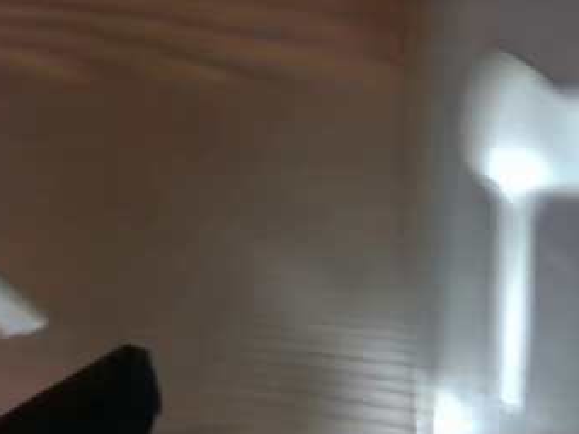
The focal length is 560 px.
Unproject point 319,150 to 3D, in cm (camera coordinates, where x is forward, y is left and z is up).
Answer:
(27.3, -1.5, 3.3)

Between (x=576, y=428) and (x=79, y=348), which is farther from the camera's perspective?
(x=79, y=348)

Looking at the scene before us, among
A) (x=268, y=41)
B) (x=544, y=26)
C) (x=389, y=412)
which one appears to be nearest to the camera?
(x=544, y=26)

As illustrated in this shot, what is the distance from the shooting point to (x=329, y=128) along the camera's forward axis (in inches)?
10.61

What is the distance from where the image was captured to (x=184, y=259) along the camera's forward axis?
0.977ft

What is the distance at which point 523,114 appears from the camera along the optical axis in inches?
9.75

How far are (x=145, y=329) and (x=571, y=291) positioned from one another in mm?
220

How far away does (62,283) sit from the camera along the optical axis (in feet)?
1.032

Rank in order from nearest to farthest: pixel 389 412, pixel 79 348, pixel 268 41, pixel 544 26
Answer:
pixel 544 26
pixel 268 41
pixel 389 412
pixel 79 348

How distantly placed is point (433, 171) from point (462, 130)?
0.079 ft

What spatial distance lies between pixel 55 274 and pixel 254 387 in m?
0.121

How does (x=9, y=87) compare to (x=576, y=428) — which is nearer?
(x=576, y=428)

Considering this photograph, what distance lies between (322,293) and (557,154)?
135mm

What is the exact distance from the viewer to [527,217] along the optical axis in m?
0.256

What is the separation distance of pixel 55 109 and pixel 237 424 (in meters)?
0.190

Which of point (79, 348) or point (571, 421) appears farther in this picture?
point (79, 348)

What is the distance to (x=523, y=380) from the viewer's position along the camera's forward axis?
272mm

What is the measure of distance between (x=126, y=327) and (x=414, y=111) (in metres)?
0.189

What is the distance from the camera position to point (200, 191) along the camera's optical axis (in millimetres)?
289

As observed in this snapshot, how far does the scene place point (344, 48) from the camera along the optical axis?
10.25 inches

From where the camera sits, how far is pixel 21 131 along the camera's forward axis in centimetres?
30.2

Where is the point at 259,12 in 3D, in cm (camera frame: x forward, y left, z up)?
(26.5, 1.4, 9.9)

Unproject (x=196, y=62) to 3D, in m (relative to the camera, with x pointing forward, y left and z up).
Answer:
(0.276, 0.045, 0.076)
